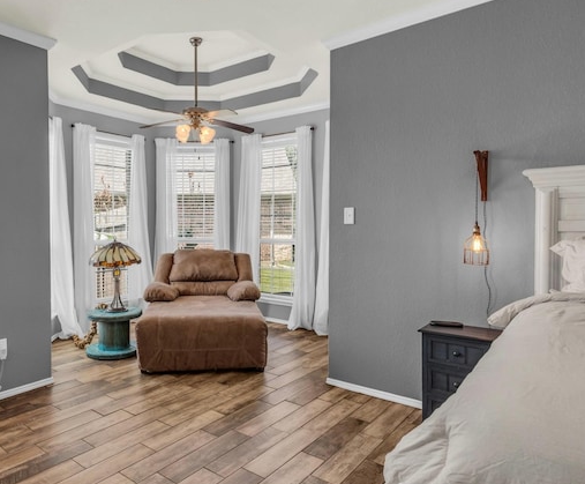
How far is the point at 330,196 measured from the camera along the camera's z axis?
11.1 feet

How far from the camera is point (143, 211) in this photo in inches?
215

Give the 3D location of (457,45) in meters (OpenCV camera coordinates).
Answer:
(1.06, -1.26, 2.75)

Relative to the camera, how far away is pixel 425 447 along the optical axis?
103cm

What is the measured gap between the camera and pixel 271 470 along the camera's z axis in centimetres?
219

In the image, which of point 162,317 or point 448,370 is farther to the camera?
point 162,317

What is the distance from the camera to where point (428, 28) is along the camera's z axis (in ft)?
9.40

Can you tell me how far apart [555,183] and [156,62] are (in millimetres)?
3960

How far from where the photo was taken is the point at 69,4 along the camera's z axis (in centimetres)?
287

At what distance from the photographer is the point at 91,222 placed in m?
4.94

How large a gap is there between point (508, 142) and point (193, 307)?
2763 millimetres

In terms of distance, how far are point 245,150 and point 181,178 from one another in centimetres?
93

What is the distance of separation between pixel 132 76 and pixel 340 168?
2.66 meters

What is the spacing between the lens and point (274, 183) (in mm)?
5385

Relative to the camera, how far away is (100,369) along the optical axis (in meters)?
3.78

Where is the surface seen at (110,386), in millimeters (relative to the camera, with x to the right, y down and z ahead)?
(-1360, 1078, 3371)

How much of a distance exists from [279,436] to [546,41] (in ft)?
8.97

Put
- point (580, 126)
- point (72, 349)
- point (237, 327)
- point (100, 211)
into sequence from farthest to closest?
point (100, 211), point (72, 349), point (237, 327), point (580, 126)

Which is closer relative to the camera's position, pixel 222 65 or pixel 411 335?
pixel 411 335

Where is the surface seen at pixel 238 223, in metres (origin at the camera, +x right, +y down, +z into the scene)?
(-0.68, -0.24, 5.58)

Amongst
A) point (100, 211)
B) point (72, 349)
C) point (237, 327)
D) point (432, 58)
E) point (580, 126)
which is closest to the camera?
point (580, 126)

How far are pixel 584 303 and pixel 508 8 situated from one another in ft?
5.96

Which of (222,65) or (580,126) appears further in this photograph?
(222,65)
